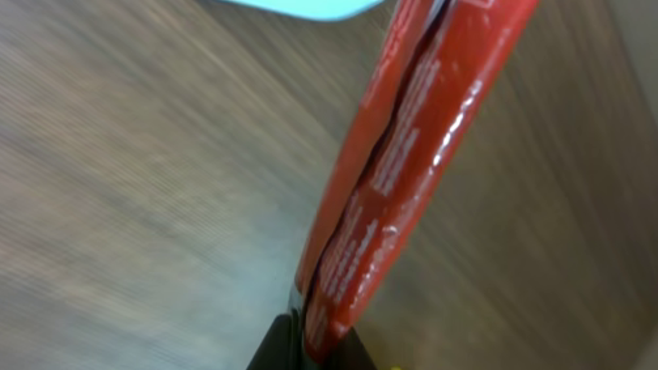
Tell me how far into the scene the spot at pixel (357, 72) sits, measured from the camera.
0.248 m
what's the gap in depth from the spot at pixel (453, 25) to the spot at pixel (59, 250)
0.135 m
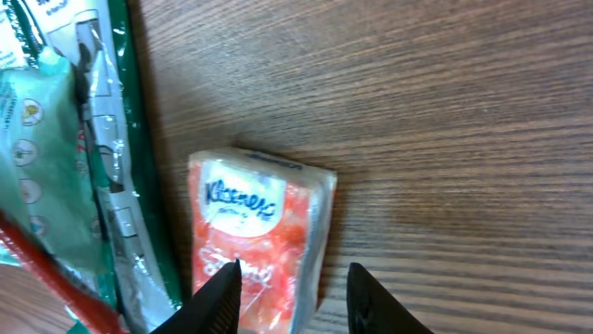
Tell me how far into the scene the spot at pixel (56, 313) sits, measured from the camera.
0.289 m
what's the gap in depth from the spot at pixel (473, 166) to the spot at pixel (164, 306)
0.071 m
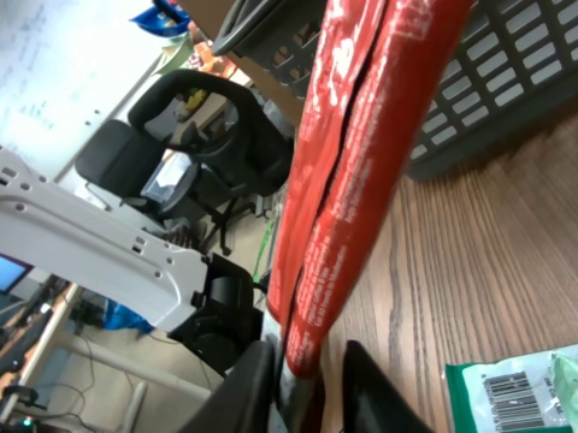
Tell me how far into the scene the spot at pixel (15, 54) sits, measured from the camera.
2.449 m
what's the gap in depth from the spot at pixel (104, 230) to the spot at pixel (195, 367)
1.717 m
